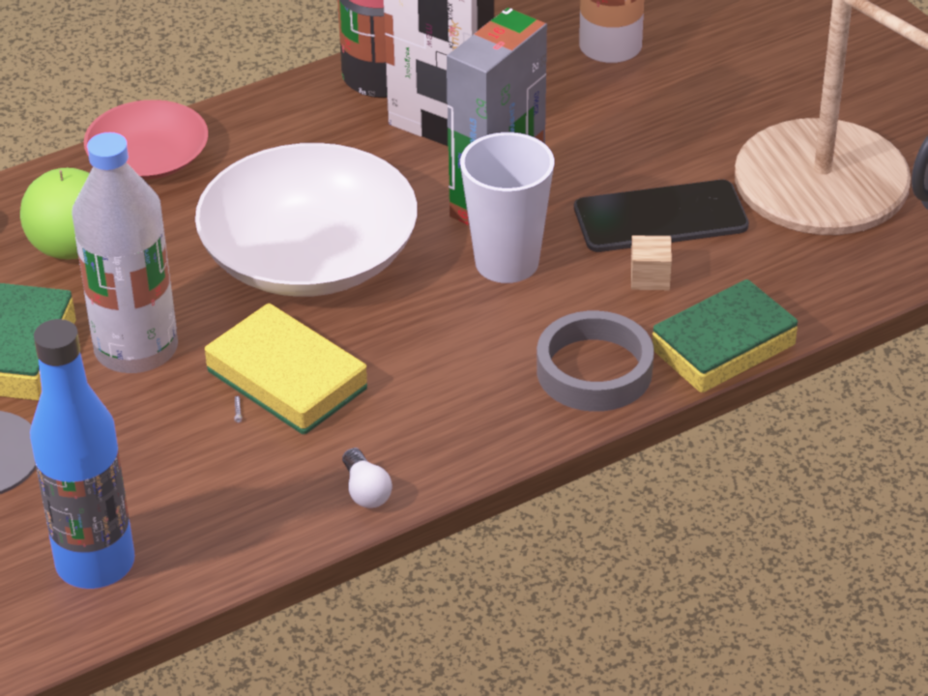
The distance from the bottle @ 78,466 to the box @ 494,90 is 1.7 feet.
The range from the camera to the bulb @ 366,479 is 5.9 feet.
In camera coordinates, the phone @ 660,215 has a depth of 6.8 feet.
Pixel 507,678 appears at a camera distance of 8.9 feet.
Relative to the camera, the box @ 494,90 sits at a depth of 6.4 feet.
